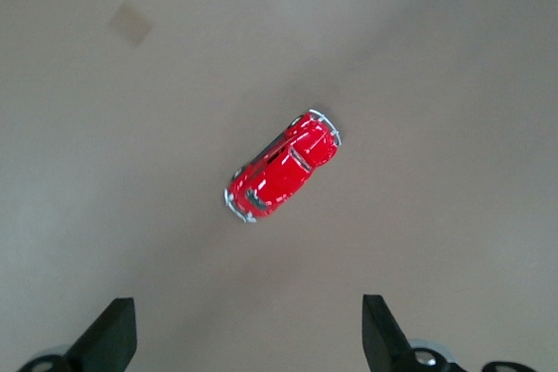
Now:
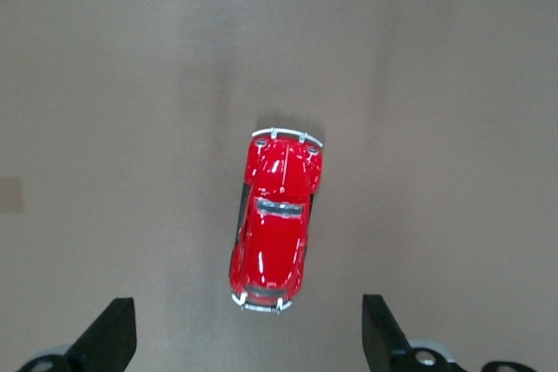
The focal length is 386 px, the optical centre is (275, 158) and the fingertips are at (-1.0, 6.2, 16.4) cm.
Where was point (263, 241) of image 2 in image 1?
[273, 173]
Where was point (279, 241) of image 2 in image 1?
[283, 179]
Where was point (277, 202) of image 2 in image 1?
[299, 155]
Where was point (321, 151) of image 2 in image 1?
[338, 147]
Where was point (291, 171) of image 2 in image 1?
[318, 145]
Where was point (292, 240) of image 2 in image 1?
[290, 184]
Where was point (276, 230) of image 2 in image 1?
[286, 171]
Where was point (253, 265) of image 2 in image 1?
[256, 182]
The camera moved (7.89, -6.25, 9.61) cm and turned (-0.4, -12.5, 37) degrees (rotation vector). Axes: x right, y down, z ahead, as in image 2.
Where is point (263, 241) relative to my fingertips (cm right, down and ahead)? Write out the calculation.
Same point in image 1: (273, 173)
Lens distortion: small
Corrected for the turn = (273, 173) rotated by (0.4, 12.5, -37) degrees = (362, 142)
Shift in x = 362 - 263 = 99 px
Pixels from centre = 362 - 275 = 87 px
Depth = (focal length * move right - pixels from centre * move ahead) / shift = (386 * 7.89 - 87 * 9.61) / 99 = (3045.54 - 836.07) / 99 = 2209.47 / 99 = 22.3 cm
Right of the camera = (x - centre x) * depth / focal length = (263 - 275) * 22.3 / 386 = -0.7 cm
Down from the camera = (y - centre y) * depth / focal length = (241 - 158) * 22.3 / 386 = 4.8 cm
Offset = (right, down, depth) - fingertips = (-0.7, 4.8, 22.3) - (-1.0, 6.2, 16.4) = (0.3, -1.4, 5.9) cm
Between the fingers? no
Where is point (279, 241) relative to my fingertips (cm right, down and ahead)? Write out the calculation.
Same point in image 1: (283, 179)
Lens distortion: small
Corrected for the turn = (283, 179) rotated by (0.4, 12.5, -37) degrees = (374, 141)
Shift in y = 141 - 241 = -100 px
Pixels from centre = 141 - 158 = -17 px
Depth = (focal length * move down - pixels from centre * move ahead) / shift = (386 * (-6.25) - (-17) * 9.61) / (-100) = (-2412.5 - (-163.37)) / (-100) = -2249.13 / (-100) = 22.5 cm
Right of the camera = (x - centre x) * depth / focal length = (279 - 275) * 22.5 / 386 = 0.2 cm
Down from the camera = (y - centre y) * depth / focal length = (241 - 158) * 22.5 / 386 = 4.8 cm
Offset = (right, down, depth) - fingertips = (0.2, 4.8, 22.5) - (-1.0, 6.2, 16.4) = (1.2, -1.4, 6.1) cm
Between the fingers? no
